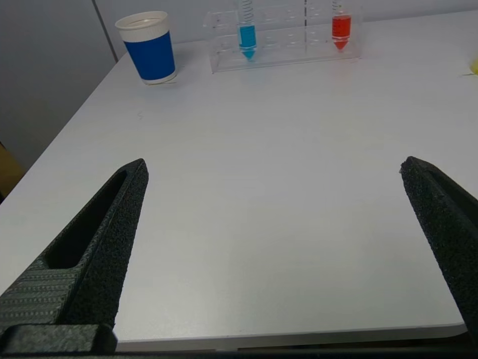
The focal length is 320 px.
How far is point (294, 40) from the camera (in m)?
0.545
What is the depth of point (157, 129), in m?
0.406
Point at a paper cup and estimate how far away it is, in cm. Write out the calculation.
Pixel: (144, 30)
Edges: (128, 51), (171, 45)
Apparent size = sqrt((171 - 128)^2 + (51 - 45)^2) = 43 px
Physical size ≈ 6.4 cm
Depth = focal length * physical size / apparent size = 320 * 6.4 / 43 = 47.6 cm
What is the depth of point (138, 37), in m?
0.458
